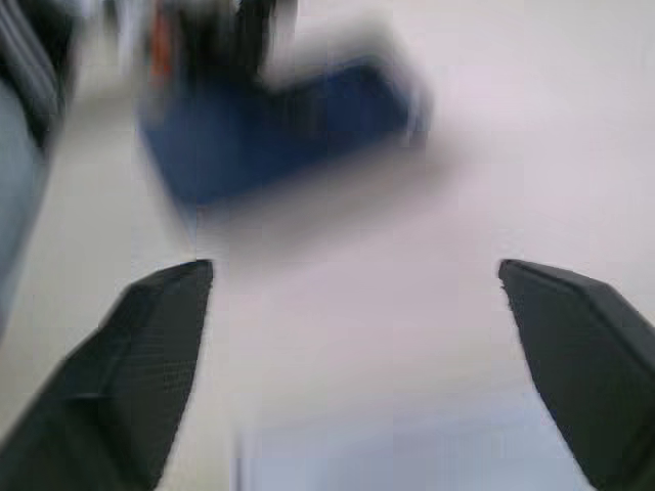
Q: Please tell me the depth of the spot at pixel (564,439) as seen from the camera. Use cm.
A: 7.5cm, roughly.
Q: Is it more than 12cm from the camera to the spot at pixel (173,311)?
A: no
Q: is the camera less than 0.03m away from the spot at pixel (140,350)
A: no
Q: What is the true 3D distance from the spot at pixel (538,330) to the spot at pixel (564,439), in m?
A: 0.021m
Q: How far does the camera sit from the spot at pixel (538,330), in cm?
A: It's roughly 8.4cm from the lens.
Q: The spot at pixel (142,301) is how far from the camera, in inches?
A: Its depth is about 2.7in.
